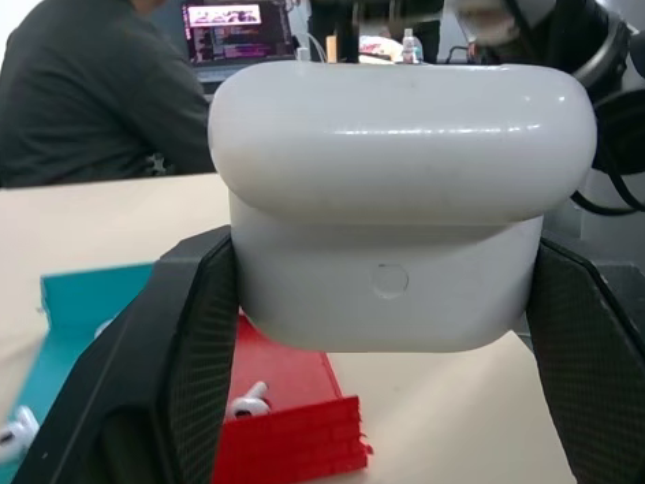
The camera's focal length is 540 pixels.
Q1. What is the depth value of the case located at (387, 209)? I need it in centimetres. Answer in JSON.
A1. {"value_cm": 7.6}

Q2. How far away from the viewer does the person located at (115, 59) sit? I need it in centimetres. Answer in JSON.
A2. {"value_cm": 85.8}

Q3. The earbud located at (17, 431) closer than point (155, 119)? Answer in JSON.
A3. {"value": true}

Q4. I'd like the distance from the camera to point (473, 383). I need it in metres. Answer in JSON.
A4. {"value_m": 0.272}

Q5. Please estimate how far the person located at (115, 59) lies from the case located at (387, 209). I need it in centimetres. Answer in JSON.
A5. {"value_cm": 90.1}

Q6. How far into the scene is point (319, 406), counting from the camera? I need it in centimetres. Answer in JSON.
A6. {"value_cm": 19.8}

